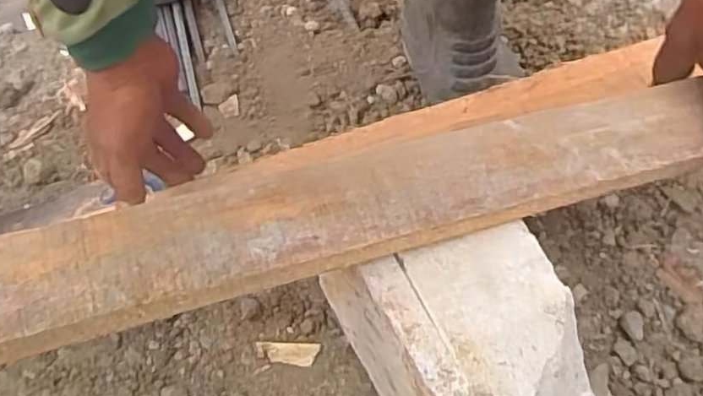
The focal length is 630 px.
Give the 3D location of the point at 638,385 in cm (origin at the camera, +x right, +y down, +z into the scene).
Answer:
(24.1, 15.8, 53.0)

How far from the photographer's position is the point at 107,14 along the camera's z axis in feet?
1.363

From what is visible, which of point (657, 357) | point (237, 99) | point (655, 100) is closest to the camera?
point (655, 100)

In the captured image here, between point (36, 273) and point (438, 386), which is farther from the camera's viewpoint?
point (438, 386)

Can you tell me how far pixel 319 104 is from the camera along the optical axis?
66.9cm

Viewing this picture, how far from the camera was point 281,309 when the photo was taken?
0.563 metres

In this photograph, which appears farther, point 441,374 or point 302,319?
point 302,319

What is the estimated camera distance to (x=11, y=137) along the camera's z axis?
760 millimetres

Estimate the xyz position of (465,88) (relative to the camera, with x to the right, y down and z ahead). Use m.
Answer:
(0.100, -0.097, 0.557)

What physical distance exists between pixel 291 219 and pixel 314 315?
9.71 inches

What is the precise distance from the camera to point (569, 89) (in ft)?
1.717

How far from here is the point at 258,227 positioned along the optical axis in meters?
0.316

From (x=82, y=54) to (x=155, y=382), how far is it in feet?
0.941

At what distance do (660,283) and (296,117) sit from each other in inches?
15.41

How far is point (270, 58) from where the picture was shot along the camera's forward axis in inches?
30.03

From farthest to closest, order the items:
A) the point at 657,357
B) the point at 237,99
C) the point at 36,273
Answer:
the point at 237,99
the point at 657,357
the point at 36,273

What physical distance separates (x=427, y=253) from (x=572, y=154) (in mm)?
99

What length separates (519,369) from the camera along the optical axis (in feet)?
1.093

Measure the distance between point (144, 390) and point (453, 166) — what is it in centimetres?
36.2

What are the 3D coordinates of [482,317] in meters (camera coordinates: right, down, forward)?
(0.072, 0.065, 0.345)

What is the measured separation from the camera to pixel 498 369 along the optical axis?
0.333 m

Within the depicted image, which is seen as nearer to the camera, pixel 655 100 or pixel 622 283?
pixel 655 100

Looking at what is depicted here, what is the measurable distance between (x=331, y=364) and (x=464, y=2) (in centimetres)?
32.1
